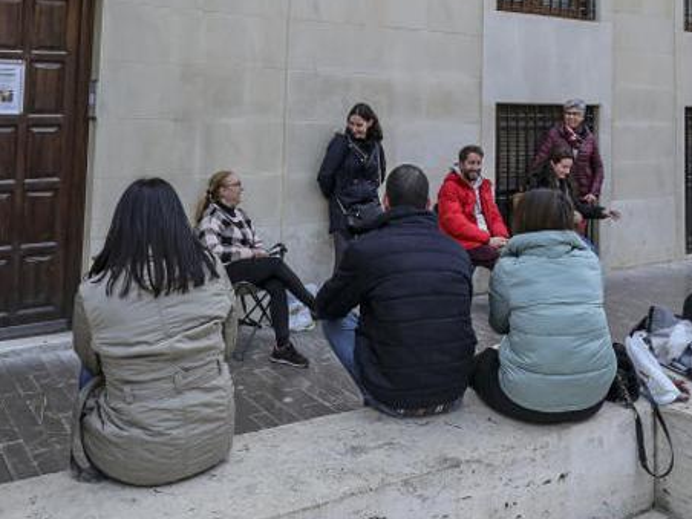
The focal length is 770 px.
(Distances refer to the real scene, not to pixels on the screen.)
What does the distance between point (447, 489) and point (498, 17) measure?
6283mm

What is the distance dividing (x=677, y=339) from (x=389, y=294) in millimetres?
2047

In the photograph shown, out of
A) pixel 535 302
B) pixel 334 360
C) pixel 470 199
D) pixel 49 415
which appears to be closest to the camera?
pixel 535 302

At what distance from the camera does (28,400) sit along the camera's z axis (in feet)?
15.8

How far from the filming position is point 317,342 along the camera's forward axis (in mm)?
6257

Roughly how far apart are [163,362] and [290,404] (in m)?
2.04

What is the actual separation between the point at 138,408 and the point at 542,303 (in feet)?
5.95

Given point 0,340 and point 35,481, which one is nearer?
point 35,481

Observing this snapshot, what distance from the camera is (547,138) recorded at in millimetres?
8302

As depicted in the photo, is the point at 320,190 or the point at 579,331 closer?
the point at 579,331

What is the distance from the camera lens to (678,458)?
154 inches

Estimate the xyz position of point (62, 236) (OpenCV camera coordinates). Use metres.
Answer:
(-2.30, -0.19, 6.25)

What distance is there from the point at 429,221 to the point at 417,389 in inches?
31.4

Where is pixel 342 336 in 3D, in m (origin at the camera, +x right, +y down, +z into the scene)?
(-0.02, 0.41, 4.14)

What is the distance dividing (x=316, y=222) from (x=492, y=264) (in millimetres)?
1669

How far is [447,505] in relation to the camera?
327 cm

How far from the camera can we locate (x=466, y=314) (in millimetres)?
3660

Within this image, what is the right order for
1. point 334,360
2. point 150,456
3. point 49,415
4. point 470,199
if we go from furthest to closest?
point 470,199 → point 334,360 → point 49,415 → point 150,456

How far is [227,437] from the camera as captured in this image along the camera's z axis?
314 centimetres

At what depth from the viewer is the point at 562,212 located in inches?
143

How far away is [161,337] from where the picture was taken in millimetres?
2850

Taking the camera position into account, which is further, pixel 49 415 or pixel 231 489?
pixel 49 415

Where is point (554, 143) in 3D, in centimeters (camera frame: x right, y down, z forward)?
(222, -124, 819)
